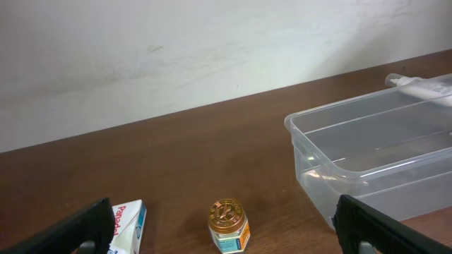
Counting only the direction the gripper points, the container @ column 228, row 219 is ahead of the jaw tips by 0.099m.
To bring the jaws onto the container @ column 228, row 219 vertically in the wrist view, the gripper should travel 0.117m down.
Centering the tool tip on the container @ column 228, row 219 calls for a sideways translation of 0.002m to the right.
